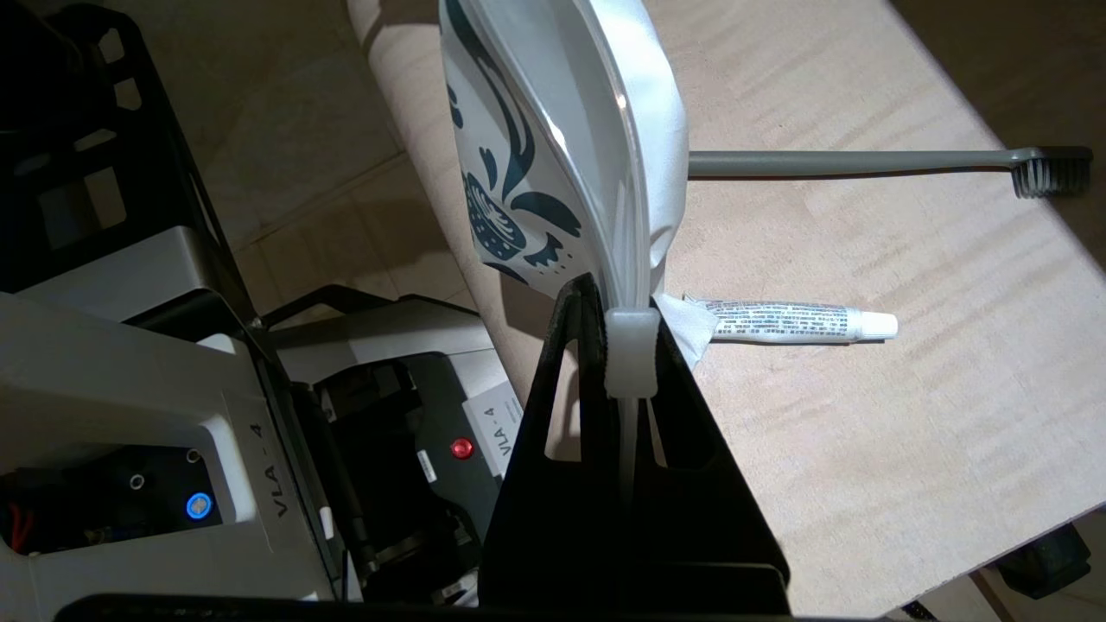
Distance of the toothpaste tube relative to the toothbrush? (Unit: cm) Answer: 7.2
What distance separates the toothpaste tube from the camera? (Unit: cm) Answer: 19.8
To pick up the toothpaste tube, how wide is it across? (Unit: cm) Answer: 1.5
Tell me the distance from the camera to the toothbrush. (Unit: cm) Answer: 21.4
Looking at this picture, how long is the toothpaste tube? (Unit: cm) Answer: 6.3
